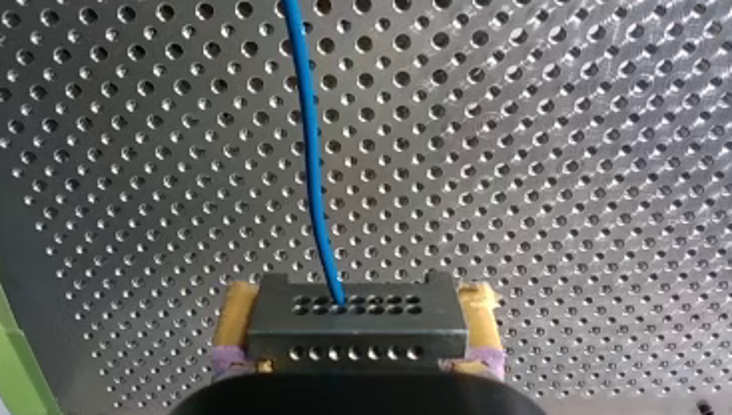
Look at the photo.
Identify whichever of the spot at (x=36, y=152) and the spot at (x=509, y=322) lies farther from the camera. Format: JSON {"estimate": "spot at (x=509, y=322)"}
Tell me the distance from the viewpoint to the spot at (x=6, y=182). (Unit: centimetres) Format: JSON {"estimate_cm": 35.8}
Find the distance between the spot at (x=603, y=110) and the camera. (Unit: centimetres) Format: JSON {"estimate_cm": 32.7}
